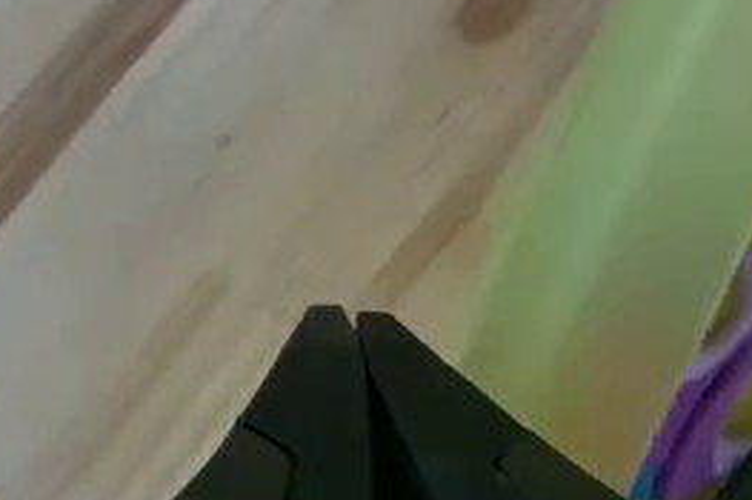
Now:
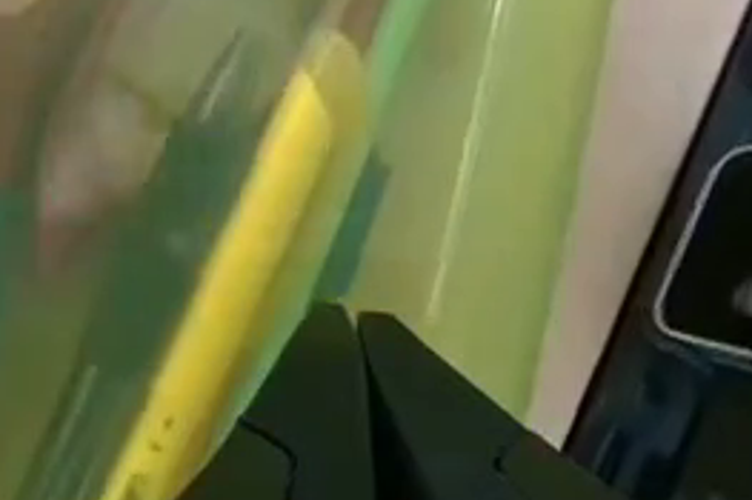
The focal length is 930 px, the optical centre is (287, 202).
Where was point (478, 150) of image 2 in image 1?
out of view
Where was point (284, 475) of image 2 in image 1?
on the gripper
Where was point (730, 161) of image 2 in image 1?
out of view
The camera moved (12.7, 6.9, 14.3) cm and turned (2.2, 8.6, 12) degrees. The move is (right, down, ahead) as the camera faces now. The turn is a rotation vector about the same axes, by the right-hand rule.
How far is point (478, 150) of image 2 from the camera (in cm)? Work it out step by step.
Match in image 1: out of view, so can't triangulate
Depth ≈ 17.9 cm
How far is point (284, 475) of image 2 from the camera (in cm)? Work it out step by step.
Match in image 1: it moves with the camera, so can't triangulate
Depth ≈ 6.7 cm
